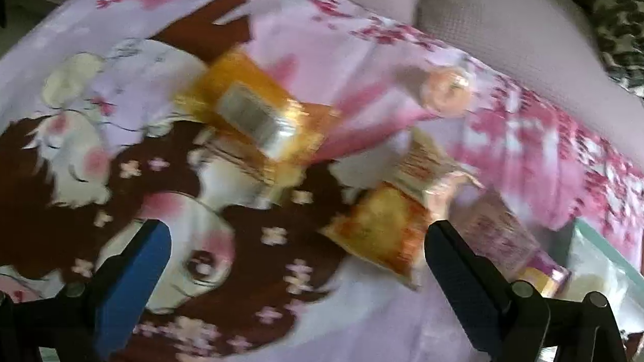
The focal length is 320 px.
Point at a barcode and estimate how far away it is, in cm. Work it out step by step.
Pixel: (255, 118)
Endpoints: (224, 93), (284, 144)
Size in the image = sqrt((284 - 224)**2 + (144 - 93)**2) = 79 px
Physical size ~ 4.8 cm
Distance = focal length * physical size / size in the image = 320 * 4.8 / 79 = 19.4 cm
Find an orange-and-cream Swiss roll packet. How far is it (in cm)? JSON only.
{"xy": [383, 229], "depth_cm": 17.0}
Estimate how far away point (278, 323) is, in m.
0.157
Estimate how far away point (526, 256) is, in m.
0.148
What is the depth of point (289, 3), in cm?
31.1
